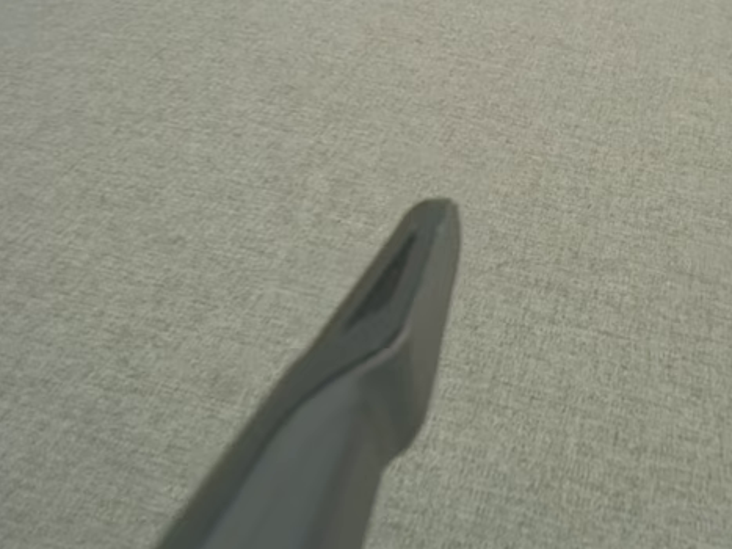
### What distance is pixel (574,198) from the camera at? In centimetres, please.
23.9 cm

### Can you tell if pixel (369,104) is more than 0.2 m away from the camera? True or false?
true

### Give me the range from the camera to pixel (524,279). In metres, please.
0.218 m

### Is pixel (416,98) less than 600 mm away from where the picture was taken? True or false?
true

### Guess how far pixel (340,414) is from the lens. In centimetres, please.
7.9 cm

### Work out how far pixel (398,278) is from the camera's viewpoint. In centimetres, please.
9.2 cm

